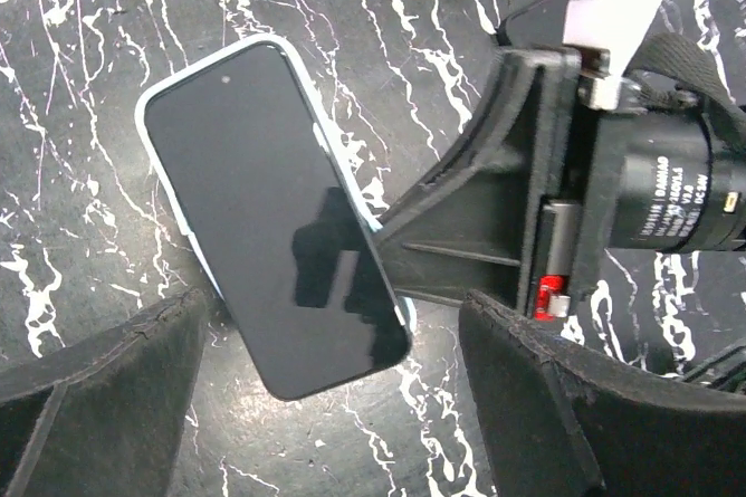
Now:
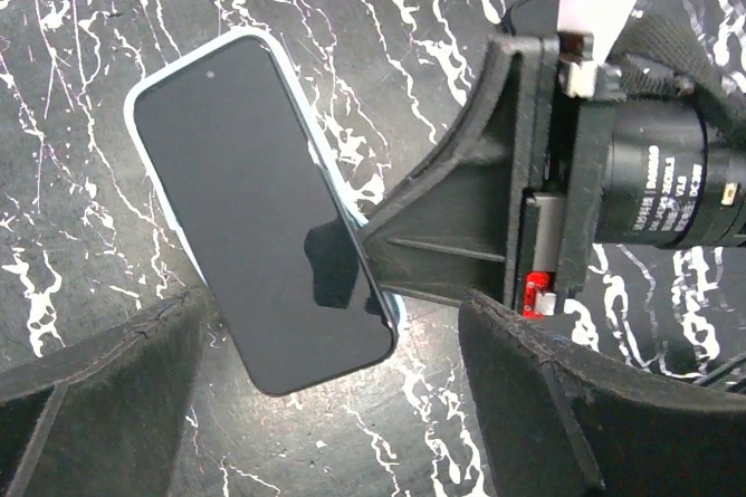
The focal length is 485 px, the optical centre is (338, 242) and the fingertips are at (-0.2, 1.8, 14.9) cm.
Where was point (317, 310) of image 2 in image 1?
[332, 314]
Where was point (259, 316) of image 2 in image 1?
[274, 315]
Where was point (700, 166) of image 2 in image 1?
[705, 176]
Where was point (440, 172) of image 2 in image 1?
[459, 179]
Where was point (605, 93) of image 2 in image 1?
[626, 106]
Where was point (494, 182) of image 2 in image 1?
[508, 189]
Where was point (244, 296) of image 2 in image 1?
[256, 298]
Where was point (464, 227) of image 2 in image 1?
[478, 232]
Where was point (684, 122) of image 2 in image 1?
[689, 134]
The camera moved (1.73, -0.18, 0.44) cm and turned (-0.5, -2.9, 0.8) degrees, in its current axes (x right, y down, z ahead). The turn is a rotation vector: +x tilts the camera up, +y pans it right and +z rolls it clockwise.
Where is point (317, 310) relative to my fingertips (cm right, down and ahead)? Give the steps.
Same point in image 1: (332, 314)
Lens distortion: small
Corrected for the turn = (332, 314) rotated by (0.5, 2.9, -0.8) degrees = (358, 310)
Parallax in x = 358 − 317 = 41 px
Pixels from centre = 358 − 338 = 20 px
Depth = (focal length × move right − pixels from centre × move ahead) ÷ parallax = (485 × 1.73 − 20 × 0.44) ÷ 41 = (839.05 − 8.8) ÷ 41 = 830.25 ÷ 41 = 20.2 cm
Right of the camera = (x − centre x) × depth ÷ focal length = (317 − 338) × 20.2 ÷ 485 = -0.9 cm
Down from the camera = (y − centre y) × depth ÷ focal length = (310 − 242) × 20.2 ÷ 485 = 2.8 cm
Offset = (right, down, depth) − fingertips = (-0.9, 2.8, 20.2) − (-0.2, 1.8, 14.9) = (-0.7, 1.0, 5.3) cm
Between the fingers? no
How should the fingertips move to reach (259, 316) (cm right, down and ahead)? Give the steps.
Same point in image 1: (274, 315)
Lens distortion: small
Corrected for the turn = (274, 315) rotated by (0.5, 2.9, -0.8) degrees = (300, 311)
Parallax in x = 300 − 259 = 41 px
Pixels from centre = 300 − 338 = -38 px
Depth = (focal length × move right − pixels from centre × move ahead) ÷ parallax = (485 × 1.73 − (-38) × 0.44) ÷ 41 = (839.05 − (-16.72)) ÷ 41 = 855.77 ÷ 41 = 20.9 cm
Right of the camera = (x − centre x) × depth ÷ focal length = (259 − 338) × 20.9 ÷ 485 = -3.4 cm
Down from the camera = (y − centre y) × depth ÷ focal length = (316 − 242) × 20.9 ÷ 485 = 3.2 cm
Offset = (right, down, depth) − fingertips = (-3.4, 3.2, 20.9) − (-0.2, 1.8, 14.9) = (-3.2, 1.4, 6.0) cm
Between the fingers? no
